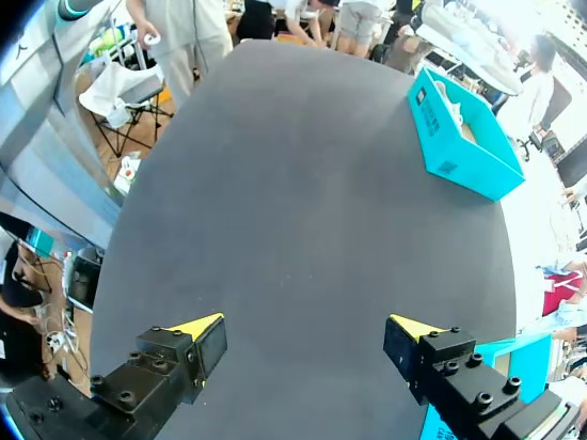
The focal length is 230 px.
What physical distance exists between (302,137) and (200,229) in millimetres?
284

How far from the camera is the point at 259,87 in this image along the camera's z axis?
1.782ft

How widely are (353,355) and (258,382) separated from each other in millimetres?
154

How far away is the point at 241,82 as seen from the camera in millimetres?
548

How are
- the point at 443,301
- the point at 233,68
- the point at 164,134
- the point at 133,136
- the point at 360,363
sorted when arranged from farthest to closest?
1. the point at 133,136
2. the point at 233,68
3. the point at 164,134
4. the point at 443,301
5. the point at 360,363

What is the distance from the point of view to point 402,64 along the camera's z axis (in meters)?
1.88

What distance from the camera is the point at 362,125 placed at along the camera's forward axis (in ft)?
1.68

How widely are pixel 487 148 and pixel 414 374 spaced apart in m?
0.82

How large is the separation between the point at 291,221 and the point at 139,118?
1962 mm

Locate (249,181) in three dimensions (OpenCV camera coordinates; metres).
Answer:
(-0.082, -0.072, 0.406)

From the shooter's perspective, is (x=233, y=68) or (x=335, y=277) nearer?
(x=335, y=277)

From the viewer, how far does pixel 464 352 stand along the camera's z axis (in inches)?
2.10

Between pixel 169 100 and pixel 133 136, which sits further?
pixel 169 100

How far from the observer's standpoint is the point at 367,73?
66.0 cm

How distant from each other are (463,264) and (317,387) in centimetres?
39.0

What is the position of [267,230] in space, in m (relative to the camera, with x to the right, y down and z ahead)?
(-0.043, 0.016, 0.370)

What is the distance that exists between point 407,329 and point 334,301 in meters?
0.26

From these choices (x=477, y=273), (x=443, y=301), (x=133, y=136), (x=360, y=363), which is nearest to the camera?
(x=360, y=363)

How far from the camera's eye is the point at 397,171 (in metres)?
0.46

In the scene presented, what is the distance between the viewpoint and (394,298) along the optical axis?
0.34m

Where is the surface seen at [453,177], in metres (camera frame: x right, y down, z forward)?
(0.401, -0.116, 0.460)

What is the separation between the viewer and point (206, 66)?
34.15 inches

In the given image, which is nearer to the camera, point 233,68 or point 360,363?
point 360,363
